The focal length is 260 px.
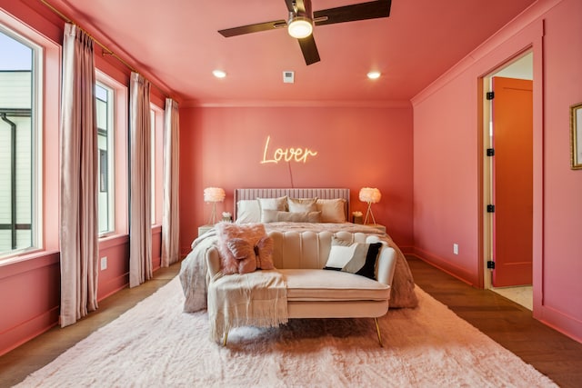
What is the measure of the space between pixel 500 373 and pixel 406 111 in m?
4.49

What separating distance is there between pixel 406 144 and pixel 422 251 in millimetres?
2061

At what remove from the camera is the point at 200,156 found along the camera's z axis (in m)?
5.11

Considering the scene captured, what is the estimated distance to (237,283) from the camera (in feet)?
7.02

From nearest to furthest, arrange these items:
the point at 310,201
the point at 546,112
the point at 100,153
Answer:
1. the point at 546,112
2. the point at 100,153
3. the point at 310,201

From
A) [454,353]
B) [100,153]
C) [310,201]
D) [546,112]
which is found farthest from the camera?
[310,201]

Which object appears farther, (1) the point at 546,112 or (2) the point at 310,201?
(2) the point at 310,201

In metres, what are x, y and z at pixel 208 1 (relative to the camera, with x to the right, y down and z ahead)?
(-0.75, -1.75, 2.40)

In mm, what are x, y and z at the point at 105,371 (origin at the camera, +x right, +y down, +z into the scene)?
(-1270, 1217, 1812)

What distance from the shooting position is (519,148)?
338 centimetres

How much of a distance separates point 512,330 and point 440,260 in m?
1.94

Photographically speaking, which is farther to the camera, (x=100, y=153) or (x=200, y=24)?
(x=100, y=153)

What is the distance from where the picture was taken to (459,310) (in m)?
2.77

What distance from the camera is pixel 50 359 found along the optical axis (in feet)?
6.40

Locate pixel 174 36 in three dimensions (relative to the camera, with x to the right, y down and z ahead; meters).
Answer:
(-1.31, -1.77, 2.97)

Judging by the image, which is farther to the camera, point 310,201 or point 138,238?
point 310,201

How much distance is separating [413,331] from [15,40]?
4.38 m

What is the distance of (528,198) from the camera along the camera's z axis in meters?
3.40

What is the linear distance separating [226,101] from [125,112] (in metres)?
1.91

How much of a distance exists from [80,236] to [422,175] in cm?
510

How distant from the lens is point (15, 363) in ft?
6.25

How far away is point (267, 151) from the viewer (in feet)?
16.8

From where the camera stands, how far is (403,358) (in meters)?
1.95
